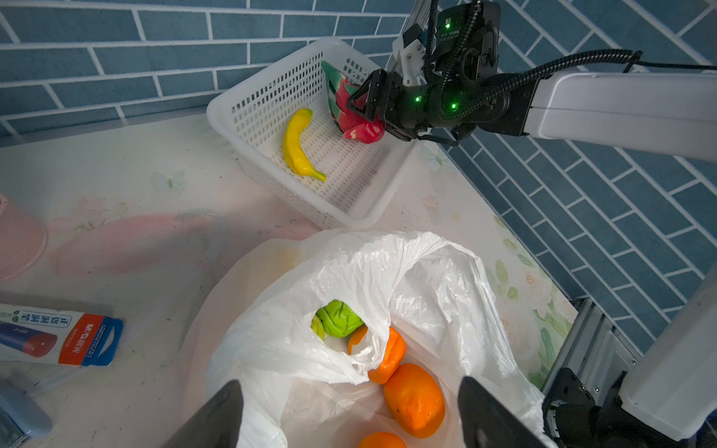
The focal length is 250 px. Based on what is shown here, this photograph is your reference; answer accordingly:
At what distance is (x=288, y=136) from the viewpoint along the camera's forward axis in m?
0.438

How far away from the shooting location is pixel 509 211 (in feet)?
2.106

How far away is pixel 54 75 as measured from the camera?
0.315 m

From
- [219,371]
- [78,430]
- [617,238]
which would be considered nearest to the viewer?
[219,371]

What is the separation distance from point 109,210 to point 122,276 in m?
0.093

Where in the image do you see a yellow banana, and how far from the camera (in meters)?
[297,147], 0.436 meters

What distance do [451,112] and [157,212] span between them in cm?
41.4

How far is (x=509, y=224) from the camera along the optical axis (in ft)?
2.148

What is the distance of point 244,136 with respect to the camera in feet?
1.312

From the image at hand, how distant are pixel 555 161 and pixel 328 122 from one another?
19.23 inches

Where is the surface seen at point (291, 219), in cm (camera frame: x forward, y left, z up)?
(41.6, 9.8, 3.1)

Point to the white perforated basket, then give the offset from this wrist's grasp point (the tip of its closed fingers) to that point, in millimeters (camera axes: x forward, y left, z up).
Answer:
(248, 104), offset (283, 154, 242)

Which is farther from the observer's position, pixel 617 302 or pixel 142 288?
pixel 617 302

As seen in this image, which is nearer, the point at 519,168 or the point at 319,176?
the point at 319,176

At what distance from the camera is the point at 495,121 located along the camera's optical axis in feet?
0.939

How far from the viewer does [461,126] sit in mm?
315

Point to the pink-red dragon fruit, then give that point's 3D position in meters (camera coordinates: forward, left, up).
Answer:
(350,116), at (0.412, 0.001, 0.190)

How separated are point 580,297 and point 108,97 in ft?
3.258

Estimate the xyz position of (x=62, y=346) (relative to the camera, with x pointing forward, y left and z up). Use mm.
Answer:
(253, 292, -100)

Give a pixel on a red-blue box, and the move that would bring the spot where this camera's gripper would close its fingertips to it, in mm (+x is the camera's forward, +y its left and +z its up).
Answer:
[77, 341], offset (163, 282, -46)

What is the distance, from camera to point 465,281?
0.271 m
